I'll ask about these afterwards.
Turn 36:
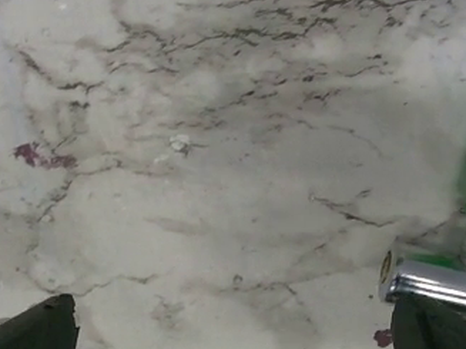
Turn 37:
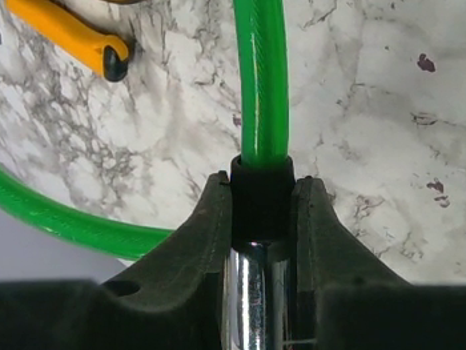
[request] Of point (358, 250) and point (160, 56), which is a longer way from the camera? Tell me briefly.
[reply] Depth comparison of point (358, 250) and point (160, 56): the farther is point (160, 56).
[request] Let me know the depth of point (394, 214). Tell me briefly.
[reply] From where the picture was taken, point (394, 214) is about 0.311 meters away.
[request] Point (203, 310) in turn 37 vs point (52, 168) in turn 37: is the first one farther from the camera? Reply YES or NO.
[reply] NO
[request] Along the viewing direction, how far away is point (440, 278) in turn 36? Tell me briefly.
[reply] In camera coordinates, point (440, 278) in turn 36 has a depth of 0.172 meters.
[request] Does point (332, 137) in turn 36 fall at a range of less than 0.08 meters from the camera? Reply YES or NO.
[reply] NO
